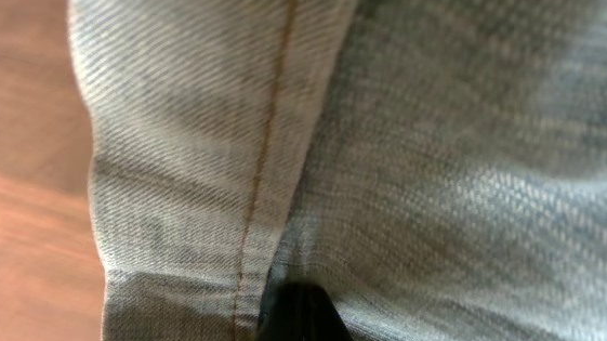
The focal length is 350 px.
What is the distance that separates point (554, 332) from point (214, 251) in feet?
0.284

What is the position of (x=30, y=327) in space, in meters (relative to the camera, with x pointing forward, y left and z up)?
(0.159, 0.124, -0.072)

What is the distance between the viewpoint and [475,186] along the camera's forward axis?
0.237 ft

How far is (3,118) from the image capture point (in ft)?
0.280

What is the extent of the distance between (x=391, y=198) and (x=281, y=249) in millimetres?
31

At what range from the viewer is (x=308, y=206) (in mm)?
84

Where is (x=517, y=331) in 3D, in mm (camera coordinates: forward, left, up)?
(86, -54, -40)

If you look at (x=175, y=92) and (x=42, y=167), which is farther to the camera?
(x=42, y=167)

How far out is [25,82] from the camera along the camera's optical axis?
7.8 centimetres

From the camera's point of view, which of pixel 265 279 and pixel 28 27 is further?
pixel 265 279

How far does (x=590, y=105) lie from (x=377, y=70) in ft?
0.124

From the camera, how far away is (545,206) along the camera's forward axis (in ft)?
0.232

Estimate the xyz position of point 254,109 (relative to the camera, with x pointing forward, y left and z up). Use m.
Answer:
(0.072, 0.010, 0.012)

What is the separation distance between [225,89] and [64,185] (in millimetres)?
59

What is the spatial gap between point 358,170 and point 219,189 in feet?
0.107

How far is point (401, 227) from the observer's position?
8.0cm

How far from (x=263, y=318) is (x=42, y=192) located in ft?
0.236

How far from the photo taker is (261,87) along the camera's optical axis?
69 millimetres

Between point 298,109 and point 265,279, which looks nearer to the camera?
point 298,109

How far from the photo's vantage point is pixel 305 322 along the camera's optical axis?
0.245 feet

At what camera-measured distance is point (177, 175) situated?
0.081m
